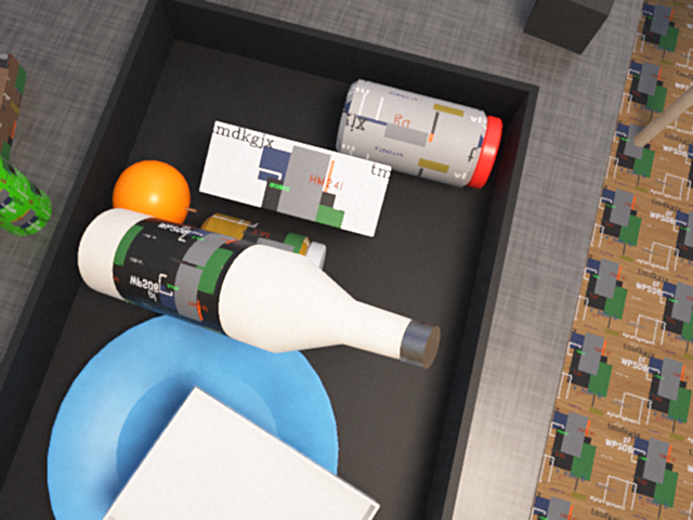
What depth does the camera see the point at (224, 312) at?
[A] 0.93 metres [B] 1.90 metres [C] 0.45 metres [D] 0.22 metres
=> [C] 0.45 metres
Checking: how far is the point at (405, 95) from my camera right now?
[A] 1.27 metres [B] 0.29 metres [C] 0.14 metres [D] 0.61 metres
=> [D] 0.61 metres
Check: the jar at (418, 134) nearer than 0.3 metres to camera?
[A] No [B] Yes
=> [A] No
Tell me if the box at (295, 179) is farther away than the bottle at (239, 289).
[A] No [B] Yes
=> [B] Yes
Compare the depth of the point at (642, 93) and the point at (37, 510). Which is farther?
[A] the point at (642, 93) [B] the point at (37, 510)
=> [A] the point at (642, 93)
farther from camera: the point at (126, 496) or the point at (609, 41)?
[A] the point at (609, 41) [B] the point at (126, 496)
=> [A] the point at (609, 41)
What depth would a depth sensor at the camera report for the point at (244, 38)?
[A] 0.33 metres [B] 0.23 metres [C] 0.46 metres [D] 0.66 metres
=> [D] 0.66 metres
